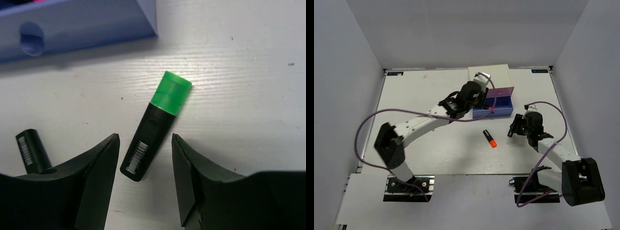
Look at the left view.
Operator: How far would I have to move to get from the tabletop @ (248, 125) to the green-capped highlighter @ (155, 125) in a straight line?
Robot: ~0.080 m
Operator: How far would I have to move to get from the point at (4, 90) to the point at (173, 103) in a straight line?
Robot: ~0.214 m
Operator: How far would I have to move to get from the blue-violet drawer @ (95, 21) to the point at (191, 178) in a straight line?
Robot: ~0.135 m
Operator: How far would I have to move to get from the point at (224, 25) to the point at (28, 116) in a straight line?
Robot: ~0.232 m
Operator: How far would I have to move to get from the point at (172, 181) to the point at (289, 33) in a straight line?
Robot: ~0.161 m
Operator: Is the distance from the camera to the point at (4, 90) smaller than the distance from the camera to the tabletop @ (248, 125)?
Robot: no
